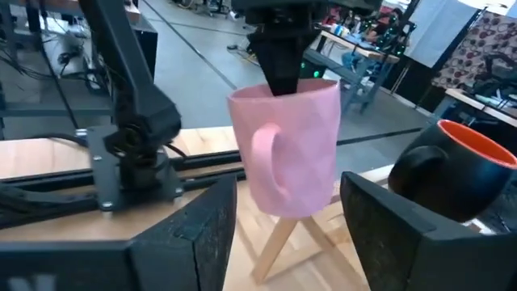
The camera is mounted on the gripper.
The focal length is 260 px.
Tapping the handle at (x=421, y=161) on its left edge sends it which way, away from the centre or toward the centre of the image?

away from the centre

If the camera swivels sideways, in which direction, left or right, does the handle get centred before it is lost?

right

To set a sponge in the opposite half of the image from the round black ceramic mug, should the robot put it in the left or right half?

left

